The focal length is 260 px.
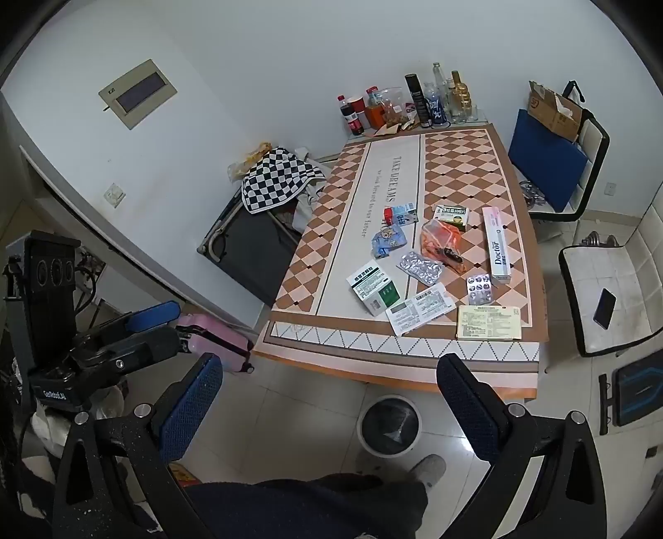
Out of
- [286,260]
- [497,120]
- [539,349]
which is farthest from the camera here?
[286,260]

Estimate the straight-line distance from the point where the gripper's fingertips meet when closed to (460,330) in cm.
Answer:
42.9

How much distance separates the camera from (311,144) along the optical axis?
1376 mm

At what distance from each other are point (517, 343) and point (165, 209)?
1473mm

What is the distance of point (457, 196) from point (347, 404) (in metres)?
1.04

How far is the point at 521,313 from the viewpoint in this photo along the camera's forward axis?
0.42 meters

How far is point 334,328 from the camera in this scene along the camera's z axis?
61.1 centimetres

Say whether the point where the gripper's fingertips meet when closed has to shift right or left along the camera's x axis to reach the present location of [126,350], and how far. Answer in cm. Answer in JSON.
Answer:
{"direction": "left", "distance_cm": 11.6}

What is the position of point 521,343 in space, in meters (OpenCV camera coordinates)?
(0.383, 0.121, 0.390)

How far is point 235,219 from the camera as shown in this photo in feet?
4.19

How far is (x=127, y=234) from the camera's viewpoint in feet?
3.03

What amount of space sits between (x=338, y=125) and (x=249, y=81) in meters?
0.58

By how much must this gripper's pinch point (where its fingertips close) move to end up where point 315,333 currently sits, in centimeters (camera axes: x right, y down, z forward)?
(-3.3, 8.9, 49.9)

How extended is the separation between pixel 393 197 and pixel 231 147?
114.2 cm

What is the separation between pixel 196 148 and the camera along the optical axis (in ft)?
3.80

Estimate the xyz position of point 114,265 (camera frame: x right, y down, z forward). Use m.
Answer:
(-1.826, -0.145, 1.614)

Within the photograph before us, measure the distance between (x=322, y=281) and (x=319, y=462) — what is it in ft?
3.17

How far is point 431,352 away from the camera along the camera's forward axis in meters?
0.48

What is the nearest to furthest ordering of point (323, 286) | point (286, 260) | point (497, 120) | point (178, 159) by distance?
1. point (323, 286)
2. point (497, 120)
3. point (178, 159)
4. point (286, 260)

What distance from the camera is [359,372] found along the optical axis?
0.53 m

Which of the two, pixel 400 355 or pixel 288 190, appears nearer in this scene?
pixel 400 355

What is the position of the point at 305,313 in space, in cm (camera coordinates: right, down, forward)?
(-6.0, 8.0, 67.5)

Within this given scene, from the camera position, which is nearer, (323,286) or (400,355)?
(400,355)

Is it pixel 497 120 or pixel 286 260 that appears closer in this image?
pixel 497 120

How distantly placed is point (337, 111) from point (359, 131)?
7.61 inches

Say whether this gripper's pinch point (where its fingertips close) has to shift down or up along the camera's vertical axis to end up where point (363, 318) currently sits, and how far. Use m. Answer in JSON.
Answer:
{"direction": "down", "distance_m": 0.046}

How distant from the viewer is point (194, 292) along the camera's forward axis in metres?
1.29
